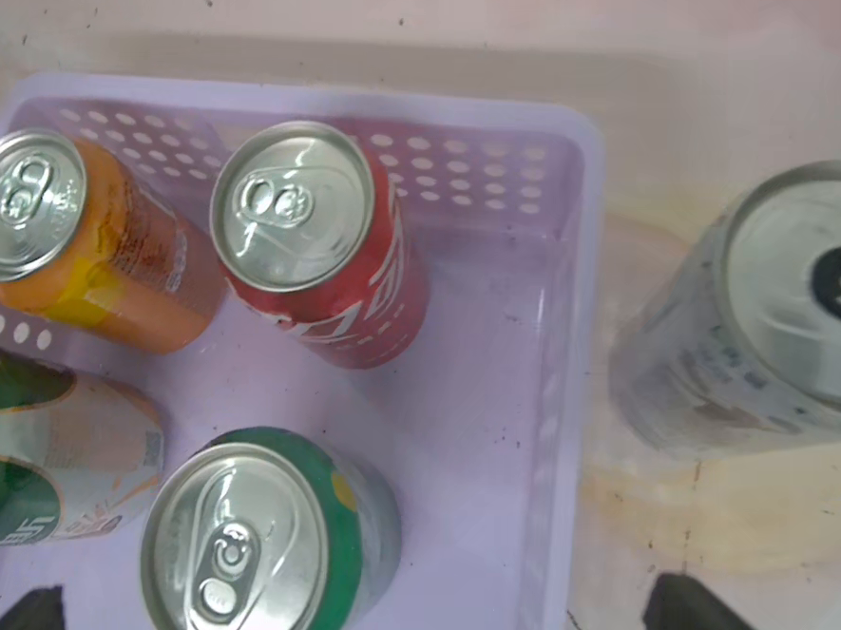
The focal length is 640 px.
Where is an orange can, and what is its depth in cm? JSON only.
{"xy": [68, 238], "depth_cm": 21.9}
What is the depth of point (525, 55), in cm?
33.3
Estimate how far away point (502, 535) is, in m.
0.26
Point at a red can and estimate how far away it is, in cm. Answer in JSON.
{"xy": [309, 231], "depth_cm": 20.1}
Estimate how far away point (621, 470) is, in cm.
26.4
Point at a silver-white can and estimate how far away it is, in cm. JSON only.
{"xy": [822, 326], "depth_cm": 13.6}
